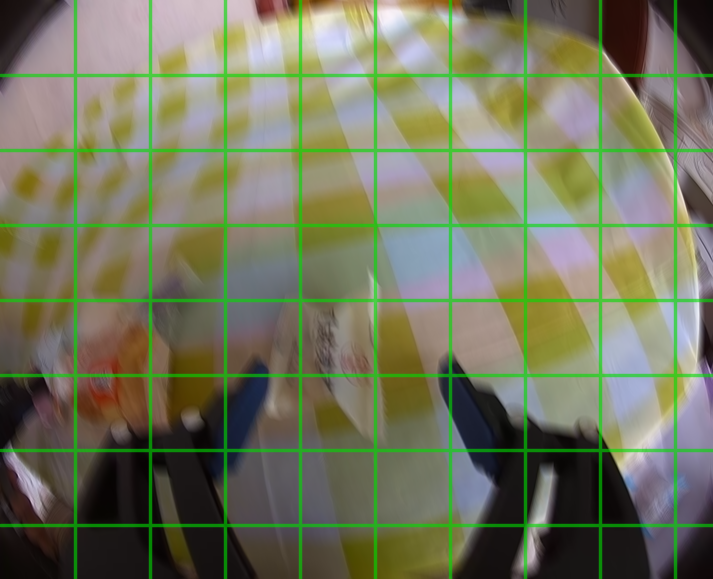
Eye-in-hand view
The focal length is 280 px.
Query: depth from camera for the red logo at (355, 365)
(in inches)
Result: 4 in
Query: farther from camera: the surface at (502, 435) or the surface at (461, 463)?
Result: The surface at (461, 463)
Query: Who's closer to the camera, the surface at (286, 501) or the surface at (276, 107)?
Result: The surface at (286, 501)
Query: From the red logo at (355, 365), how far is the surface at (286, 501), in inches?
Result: 3 in
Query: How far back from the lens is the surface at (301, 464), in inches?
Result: 4 in
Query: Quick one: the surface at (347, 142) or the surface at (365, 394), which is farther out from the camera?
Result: The surface at (347, 142)
